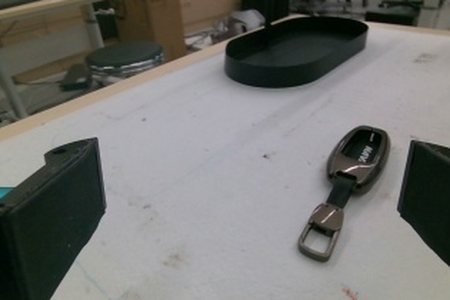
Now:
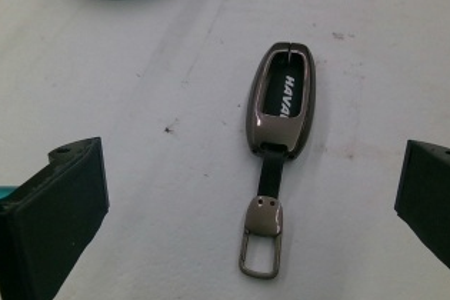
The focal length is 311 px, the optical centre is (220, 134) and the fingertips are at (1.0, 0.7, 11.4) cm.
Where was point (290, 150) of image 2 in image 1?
[359, 182]
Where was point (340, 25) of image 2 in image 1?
[417, 132]
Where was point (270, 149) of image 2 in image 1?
[343, 176]
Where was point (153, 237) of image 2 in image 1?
[234, 210]
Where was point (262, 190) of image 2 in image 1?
[330, 200]
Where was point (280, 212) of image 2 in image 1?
[342, 216]
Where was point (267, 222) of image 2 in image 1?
[330, 219]
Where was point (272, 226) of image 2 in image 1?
[333, 222]
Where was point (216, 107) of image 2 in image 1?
[305, 154]
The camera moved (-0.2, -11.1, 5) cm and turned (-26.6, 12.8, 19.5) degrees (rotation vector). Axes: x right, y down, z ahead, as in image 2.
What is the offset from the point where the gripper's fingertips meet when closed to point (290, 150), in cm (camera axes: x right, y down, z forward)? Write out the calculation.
Match in image 1: (359, 182)
Lens distortion: small
Corrected for the turn = (359, 182) rotated by (26.6, -12.8, -19.5) degrees = (272, 0)
Parallax in y = 0 − 150 = -150 px
Pixels from centre = 0 − 134 = -134 px
Depth = (focal length × move down − pixels from centre × move ahead) / parallax = (311 × (-11.1) − (-134) × 5) / (-150) = (-3452.1 − (-670)) / (-150) = -2782.1 / (-150) = 18.5 cm
Right of the camera = (x − centre x) × depth / focal length = (290 − 220) × 18.5 / 311 = 4.2 cm
Down from the camera = (y − centre y) × depth / focal length = (150 − 134) × 18.5 / 311 = 1.0 cm
Offset = (right, down, depth) − fingertips = (4.2, 1.0, 18.5) − (1.0, 0.7, 11.4) = (3.2, 0.3, 7.1) cm
If I closed now, would that point be between the fingertips? no
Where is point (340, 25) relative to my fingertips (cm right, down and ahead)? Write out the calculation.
Match in image 1: (417, 132)
Lens distortion: small
Corrected for the turn = (417, 132) rotated by (26.6, -12.8, -19.5) degrees = (316, -74)
Parallax in y = -74 − 25 = -99 px
Pixels from centre = -74 − 134 = -208 px
Depth = (focal length × move down − pixels from centre × move ahead) / parallax = (311 × (-11.1) − (-208) × 5) / (-99) = (-3452.1 − (-1040)) / (-99) = -2412.1 / (-99) = 24.4 cm
Right of the camera = (x − centre x) × depth / focal length = (340 − 220) × 24.4 / 311 = 9.4 cm
Down from the camera = (y − centre y) × depth / focal length = (25 − 134) × 24.4 / 311 = -8.6 cm
Offset = (right, down, depth) − fingertips = (9.4, -8.6, 24.4) − (1.0, 0.7, 11.4) = (8.4, -9.3, 13.0) cm
If I closed now, would that point be between the fingertips? no
